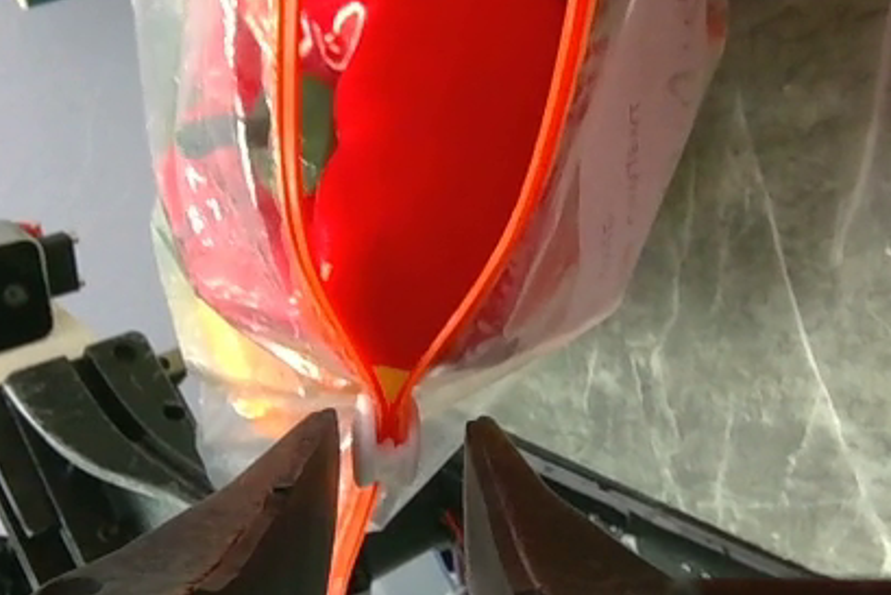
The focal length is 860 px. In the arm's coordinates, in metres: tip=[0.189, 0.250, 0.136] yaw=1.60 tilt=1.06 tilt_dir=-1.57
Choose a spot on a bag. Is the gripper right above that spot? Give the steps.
Bag: at (434, 38)
Where the gripper would land: (398, 435)
Offset right in the image ~ -0.038 m (measured in the arm's xy plane; from this camera angle, the point appears right of the landing spot)
Offset up in the image ~ 0.049 m
Image right, in the arm's axes = (cos(yaw), sin(yaw)) = (cos(1.60), sin(1.60)) = (-0.029, 1.000)
Image up, in the arm's axes = (-sin(yaw), cos(yaw)) = (-1.000, -0.029)
Move = offset right * image right + offset up * image up = -0.038 * (-0.029, 1.000) + 0.049 * (-1.000, -0.029) = (-0.048, -0.039) m
Goal = tip + move = (0.189, 0.250) + (-0.048, -0.039) = (0.141, 0.211) m
Distance to move = sqrt((-0.048)**2 + (-0.039)**2) = 0.062 m
Lined up (within 0.02 m)? 0.062 >= 0.02, so no
